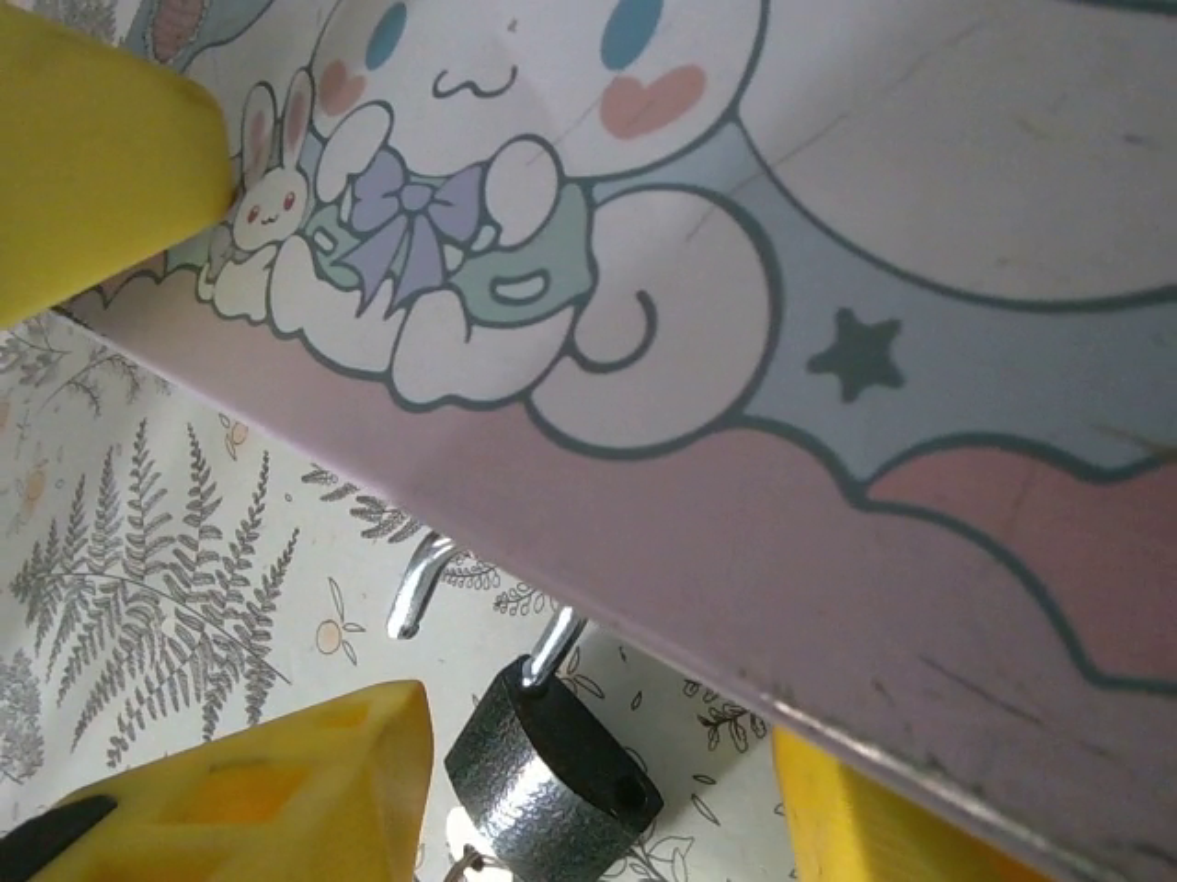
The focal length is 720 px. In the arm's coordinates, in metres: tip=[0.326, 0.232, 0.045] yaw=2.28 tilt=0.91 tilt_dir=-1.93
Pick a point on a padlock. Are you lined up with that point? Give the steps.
Padlock: at (554, 794)
Where the gripper would land, going straight down: (700, 705)
Offset right in the picture ≈ -0.017 m
Offset up in the picture ≈ -0.012 m
Picture right, in the arm's axes = (cos(yaw), sin(yaw)) = (cos(2.28), sin(2.28)) = (-0.651, 0.759)
Picture up, in the arm's axes = (-sin(yaw), cos(yaw)) = (-0.759, -0.651)
Move = offset right × picture right + offset up × picture up = -0.017 × (-0.651, 0.759) + (-0.012) × (-0.759, -0.651) = (0.020, -0.005) m
New position = tip + move = (0.326, 0.232) + (0.020, -0.005) = (0.346, 0.227) m
Distance to move = √(0.020² + (-0.005)²) = 0.021 m
Lined up (within 0.02 m)? 0.021 ≥ 0.02, so no
